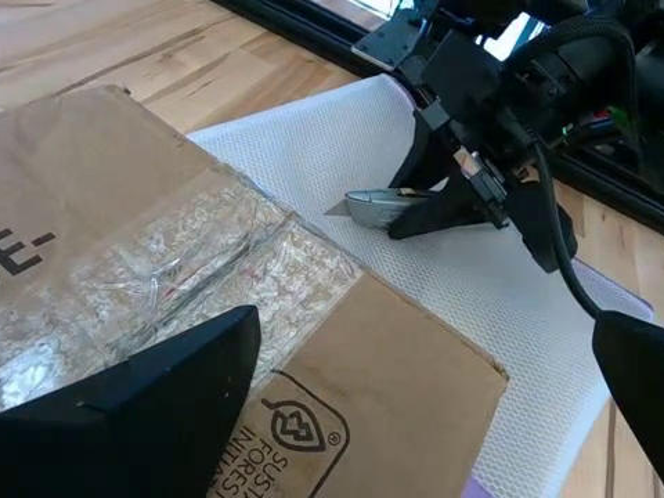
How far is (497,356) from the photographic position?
0.299m

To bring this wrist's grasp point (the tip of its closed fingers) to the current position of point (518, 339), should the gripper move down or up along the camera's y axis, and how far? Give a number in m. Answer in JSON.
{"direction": "down", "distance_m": 0.046}

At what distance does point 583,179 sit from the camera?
0.482m

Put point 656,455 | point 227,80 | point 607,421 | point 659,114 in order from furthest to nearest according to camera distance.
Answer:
1. point 227,80
2. point 607,421
3. point 659,114
4. point 656,455

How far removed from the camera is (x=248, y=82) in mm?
428

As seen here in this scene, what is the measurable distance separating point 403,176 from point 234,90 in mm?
182

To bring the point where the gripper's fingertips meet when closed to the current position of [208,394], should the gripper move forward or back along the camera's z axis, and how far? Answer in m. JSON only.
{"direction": "back", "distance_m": 0.023}

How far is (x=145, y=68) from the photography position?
39.2cm

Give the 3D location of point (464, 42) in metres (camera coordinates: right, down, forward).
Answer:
(0.079, -0.123, 0.260)

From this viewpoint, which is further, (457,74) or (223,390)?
(457,74)

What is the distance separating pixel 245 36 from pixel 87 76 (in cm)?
18.2

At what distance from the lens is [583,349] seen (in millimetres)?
328

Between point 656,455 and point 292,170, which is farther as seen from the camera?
point 292,170

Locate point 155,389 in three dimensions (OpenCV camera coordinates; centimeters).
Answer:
(-2.6, 2.1, 6.9)

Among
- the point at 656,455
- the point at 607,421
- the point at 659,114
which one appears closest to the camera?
the point at 656,455

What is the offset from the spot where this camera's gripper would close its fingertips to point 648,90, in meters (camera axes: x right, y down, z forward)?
(0.148, -0.105, 0.114)

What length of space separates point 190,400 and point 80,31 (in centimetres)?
42.2

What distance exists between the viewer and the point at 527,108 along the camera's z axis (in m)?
0.256

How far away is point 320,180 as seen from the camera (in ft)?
1.175

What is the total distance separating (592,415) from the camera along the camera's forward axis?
0.290 meters

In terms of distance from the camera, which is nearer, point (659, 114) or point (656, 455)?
point (656, 455)

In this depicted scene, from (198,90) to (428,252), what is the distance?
239 millimetres

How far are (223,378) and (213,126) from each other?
309 millimetres

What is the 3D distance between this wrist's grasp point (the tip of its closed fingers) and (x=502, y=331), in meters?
0.236

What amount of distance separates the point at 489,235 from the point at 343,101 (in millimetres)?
196

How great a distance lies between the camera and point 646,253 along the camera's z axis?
18.13 inches

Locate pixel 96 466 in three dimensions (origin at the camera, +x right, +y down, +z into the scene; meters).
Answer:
(-0.029, 0.027, 0.058)
